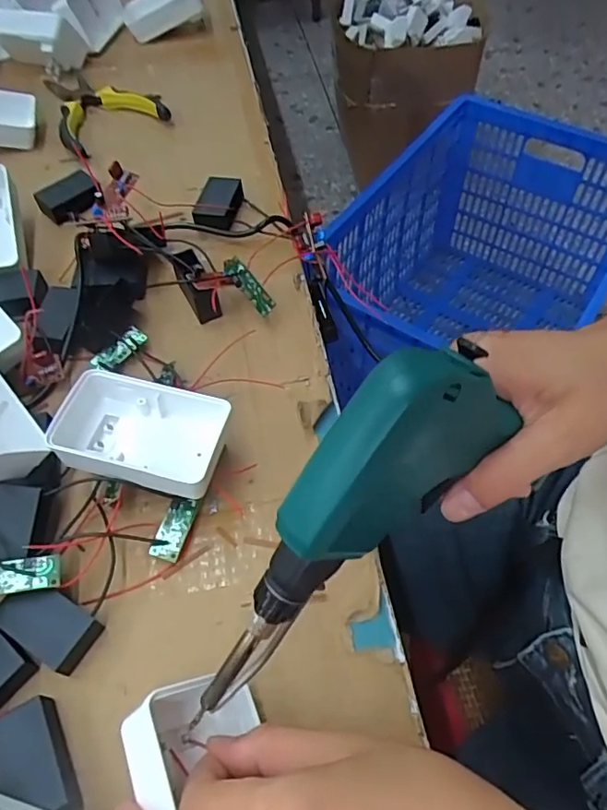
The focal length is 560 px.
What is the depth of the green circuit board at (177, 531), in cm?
31.4
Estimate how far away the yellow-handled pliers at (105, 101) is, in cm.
55.4
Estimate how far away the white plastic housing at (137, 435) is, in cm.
32.7
